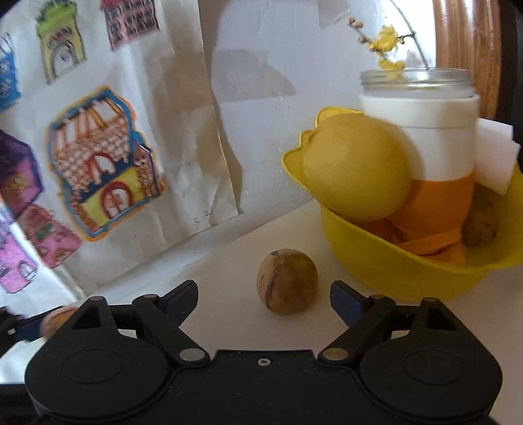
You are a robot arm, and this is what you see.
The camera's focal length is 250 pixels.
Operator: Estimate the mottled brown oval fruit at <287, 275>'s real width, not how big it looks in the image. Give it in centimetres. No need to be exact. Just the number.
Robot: 5
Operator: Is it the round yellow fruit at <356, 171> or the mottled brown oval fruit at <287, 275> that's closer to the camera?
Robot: round yellow fruit
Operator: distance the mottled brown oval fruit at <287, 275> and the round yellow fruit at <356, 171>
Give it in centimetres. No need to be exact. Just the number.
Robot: 9
